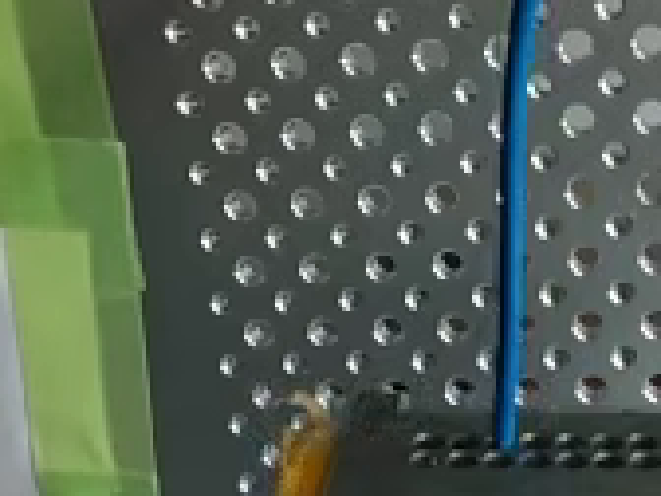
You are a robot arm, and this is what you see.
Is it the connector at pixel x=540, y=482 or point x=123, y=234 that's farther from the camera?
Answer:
point x=123, y=234
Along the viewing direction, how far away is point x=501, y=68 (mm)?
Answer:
~324 mm
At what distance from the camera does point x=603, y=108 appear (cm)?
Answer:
~31.8 cm
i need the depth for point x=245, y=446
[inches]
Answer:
~14.8 in
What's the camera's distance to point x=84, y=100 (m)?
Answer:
~0.357 m
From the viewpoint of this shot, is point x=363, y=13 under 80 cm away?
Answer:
yes
